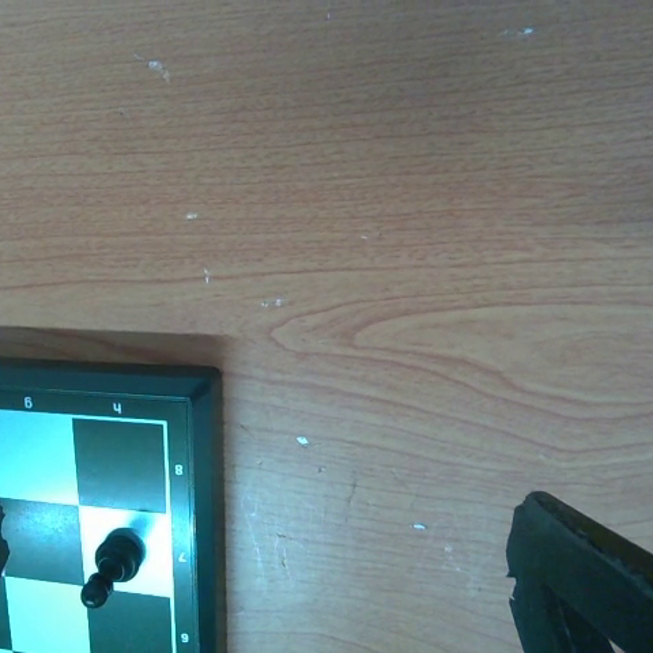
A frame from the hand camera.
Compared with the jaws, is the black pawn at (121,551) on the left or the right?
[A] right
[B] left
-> [B]
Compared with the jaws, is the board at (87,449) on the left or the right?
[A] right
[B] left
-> [B]
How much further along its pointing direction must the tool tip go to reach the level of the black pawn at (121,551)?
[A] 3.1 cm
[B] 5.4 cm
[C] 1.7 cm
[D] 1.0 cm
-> [B]
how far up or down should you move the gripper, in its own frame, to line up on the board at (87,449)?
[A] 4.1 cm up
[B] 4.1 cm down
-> [B]
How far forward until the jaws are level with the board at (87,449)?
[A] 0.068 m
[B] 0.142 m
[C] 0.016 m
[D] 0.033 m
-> [A]
